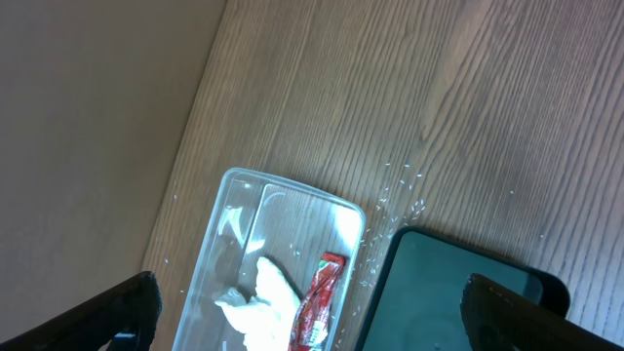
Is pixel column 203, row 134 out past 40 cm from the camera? yes
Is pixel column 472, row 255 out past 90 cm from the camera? no
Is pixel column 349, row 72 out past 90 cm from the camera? no
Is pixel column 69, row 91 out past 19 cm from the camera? yes
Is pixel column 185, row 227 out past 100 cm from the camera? no
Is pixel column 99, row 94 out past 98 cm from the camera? no
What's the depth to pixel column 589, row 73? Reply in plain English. Looking through the camera, pixel column 589, row 73 is about 37.3 cm away.
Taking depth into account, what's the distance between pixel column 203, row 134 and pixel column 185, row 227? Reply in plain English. The 3D distance between pixel column 203, row 134 and pixel column 185, row 227 comes to 16.0 cm.
